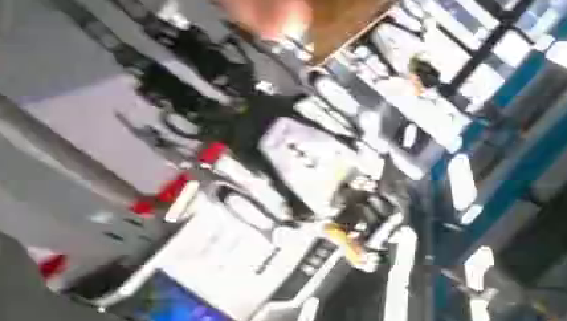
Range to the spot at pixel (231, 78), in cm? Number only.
230.3
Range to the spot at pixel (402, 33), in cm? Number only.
415.3
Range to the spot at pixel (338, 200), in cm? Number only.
224.4
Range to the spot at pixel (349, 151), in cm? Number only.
220.7
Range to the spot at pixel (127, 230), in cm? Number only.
152.4
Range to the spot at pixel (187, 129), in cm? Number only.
233.8
